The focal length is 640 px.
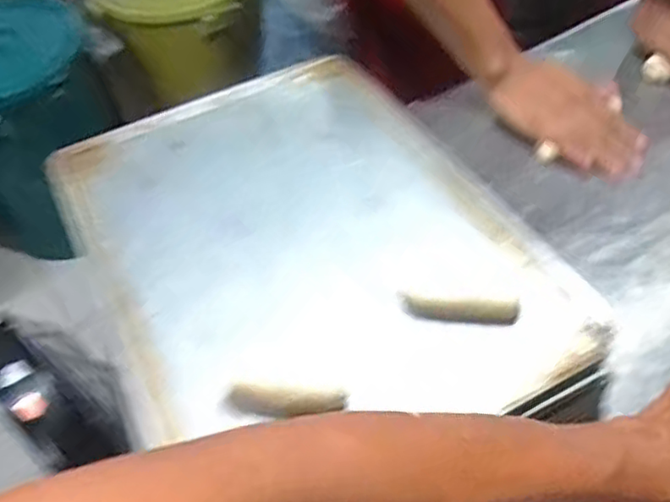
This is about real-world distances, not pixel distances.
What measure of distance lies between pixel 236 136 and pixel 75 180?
167mm

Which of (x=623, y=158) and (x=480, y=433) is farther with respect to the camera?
(x=623, y=158)

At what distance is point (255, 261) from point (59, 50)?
3.376ft

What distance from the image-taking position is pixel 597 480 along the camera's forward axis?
0.334 meters

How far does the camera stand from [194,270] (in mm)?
570

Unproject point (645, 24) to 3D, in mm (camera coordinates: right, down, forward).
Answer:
(381, -278, 785)

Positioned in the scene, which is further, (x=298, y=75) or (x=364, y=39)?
(x=364, y=39)

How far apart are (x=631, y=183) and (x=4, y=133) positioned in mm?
1232

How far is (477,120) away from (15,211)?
47.11 inches

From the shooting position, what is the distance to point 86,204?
0.627 metres

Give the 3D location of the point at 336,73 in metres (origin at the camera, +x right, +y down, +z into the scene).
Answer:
(0.001, -0.195, 0.702)

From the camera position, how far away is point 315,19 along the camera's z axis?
0.917 metres

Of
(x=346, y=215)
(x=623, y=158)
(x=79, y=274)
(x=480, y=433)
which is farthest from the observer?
(x=79, y=274)

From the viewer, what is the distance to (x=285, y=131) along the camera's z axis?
67.3cm

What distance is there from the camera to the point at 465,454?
305mm

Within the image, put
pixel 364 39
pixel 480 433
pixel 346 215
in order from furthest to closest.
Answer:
pixel 364 39, pixel 346 215, pixel 480 433

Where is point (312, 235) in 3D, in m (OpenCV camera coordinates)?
(-0.021, -0.014, 0.588)

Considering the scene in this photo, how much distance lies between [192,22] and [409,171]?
0.976 metres

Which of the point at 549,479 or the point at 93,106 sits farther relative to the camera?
the point at 93,106

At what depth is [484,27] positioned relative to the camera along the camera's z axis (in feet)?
2.272

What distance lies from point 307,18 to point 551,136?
406 millimetres

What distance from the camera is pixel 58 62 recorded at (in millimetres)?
1358

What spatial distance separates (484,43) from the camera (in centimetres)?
70.2
